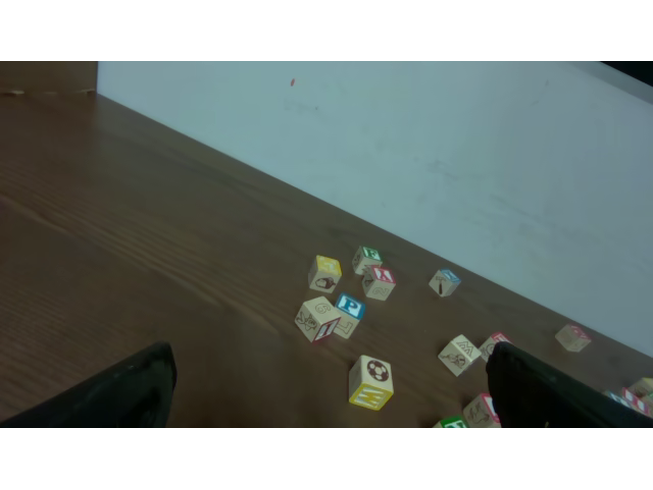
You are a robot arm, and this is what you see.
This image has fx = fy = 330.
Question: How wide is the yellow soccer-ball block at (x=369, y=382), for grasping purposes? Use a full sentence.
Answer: The estimated width of the yellow soccer-ball block at (x=369, y=382) is 3.8 centimeters.

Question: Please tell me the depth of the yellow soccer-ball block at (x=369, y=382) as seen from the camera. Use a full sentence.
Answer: The distance from the camera to the yellow soccer-ball block at (x=369, y=382) is 27.9 centimeters.

